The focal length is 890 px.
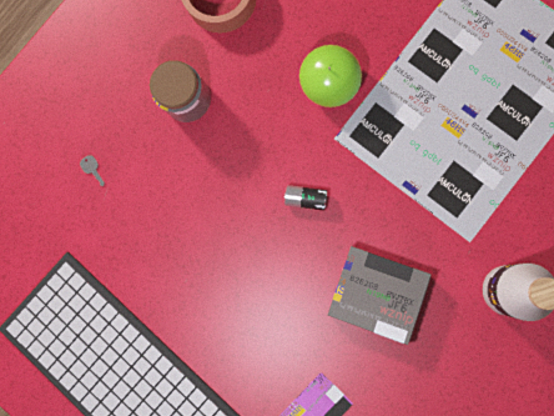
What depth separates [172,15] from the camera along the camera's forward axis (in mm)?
1156

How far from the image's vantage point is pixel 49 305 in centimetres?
112.3

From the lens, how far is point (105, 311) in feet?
3.662

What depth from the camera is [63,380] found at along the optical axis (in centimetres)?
111.4

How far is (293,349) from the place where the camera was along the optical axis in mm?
1108

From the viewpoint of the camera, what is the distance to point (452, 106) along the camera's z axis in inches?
43.82

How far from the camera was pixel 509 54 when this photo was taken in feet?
3.647
